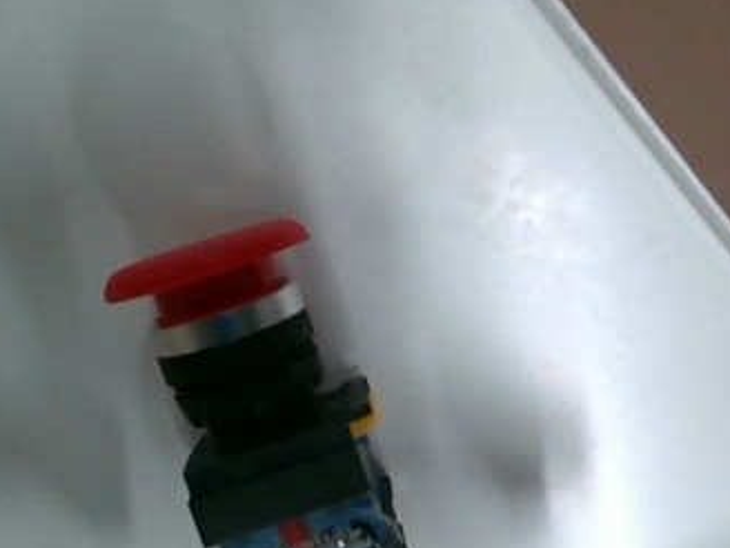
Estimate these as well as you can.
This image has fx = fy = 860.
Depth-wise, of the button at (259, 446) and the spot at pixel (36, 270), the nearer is the button at (259, 446).
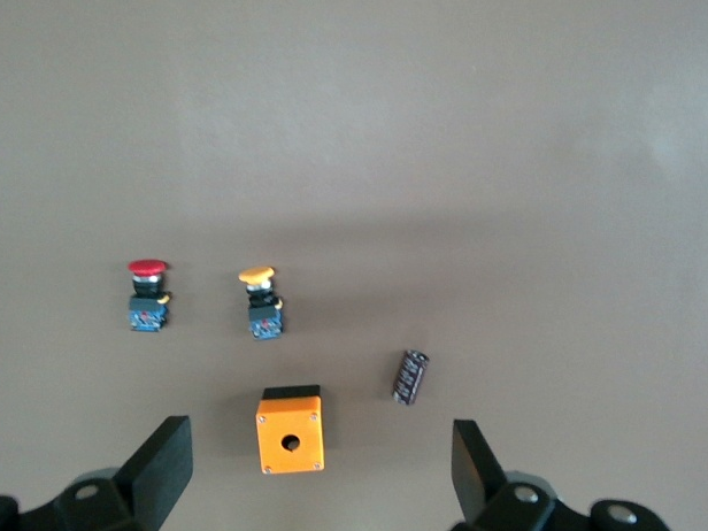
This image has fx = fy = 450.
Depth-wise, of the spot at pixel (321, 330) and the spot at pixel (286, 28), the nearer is the spot at pixel (286, 28).
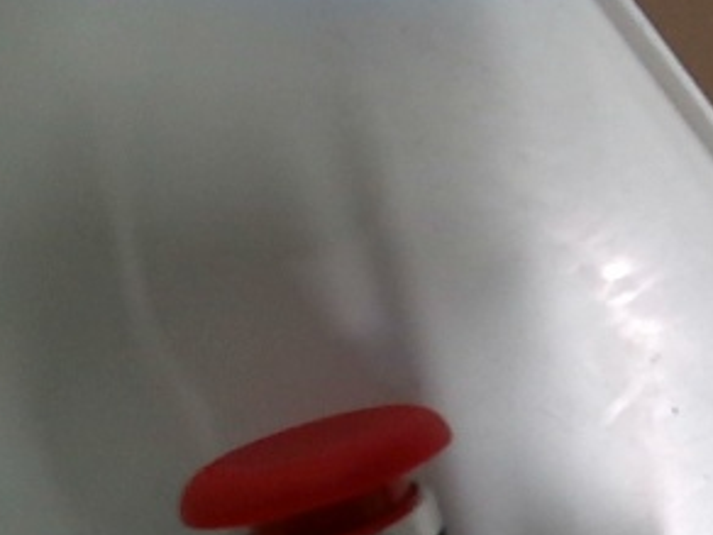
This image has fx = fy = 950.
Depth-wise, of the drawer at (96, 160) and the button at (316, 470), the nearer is the button.
